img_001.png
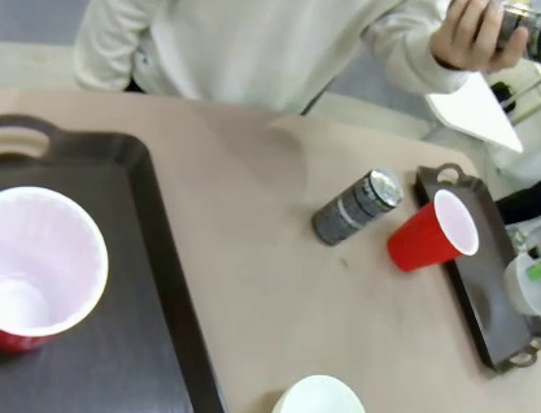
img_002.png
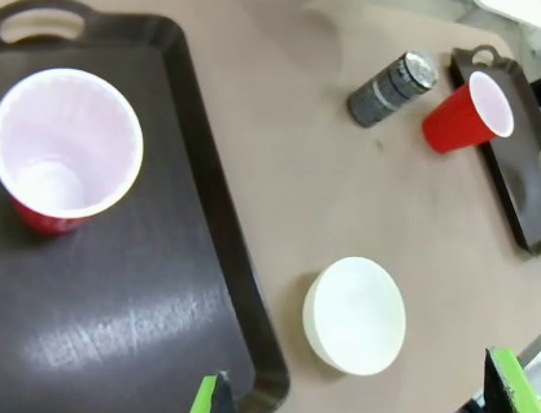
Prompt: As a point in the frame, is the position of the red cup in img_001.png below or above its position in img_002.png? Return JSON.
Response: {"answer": "below"}

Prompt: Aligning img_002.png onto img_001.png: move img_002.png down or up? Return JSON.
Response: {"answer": "down"}

